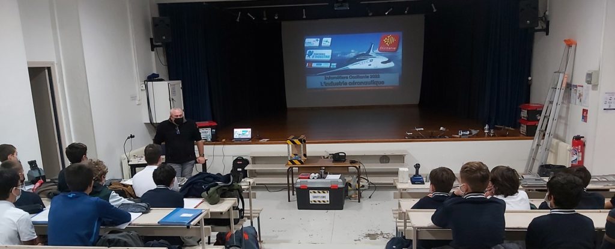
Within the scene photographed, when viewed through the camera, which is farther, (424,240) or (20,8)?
(20,8)

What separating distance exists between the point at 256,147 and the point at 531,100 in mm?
4601

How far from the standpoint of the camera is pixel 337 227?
426cm

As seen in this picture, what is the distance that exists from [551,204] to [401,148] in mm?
3710

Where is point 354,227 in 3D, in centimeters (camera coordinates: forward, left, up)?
(424, -51, -110)

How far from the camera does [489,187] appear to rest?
2.74 metres

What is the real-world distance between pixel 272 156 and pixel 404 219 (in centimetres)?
340

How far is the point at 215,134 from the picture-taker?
6.51m

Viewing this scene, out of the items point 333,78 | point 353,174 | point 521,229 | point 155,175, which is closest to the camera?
point 521,229

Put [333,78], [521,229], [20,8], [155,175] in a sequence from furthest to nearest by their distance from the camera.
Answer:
[333,78] > [20,8] > [155,175] > [521,229]

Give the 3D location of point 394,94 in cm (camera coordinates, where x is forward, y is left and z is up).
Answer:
(1109, -244, 84)

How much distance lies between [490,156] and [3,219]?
18.9 feet

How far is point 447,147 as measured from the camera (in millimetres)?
5898

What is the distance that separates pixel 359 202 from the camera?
5.04 metres

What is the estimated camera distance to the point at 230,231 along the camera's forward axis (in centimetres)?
314

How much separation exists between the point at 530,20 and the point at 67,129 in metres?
6.58

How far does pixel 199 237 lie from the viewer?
275 centimetres

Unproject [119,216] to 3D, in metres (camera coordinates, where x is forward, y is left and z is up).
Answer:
(2.40, 1.14, -0.56)

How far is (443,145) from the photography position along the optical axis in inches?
232

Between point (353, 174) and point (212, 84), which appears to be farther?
point (212, 84)

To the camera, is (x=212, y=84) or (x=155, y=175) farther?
(x=212, y=84)

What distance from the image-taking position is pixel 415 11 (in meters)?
9.73

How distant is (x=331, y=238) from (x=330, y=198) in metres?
0.84
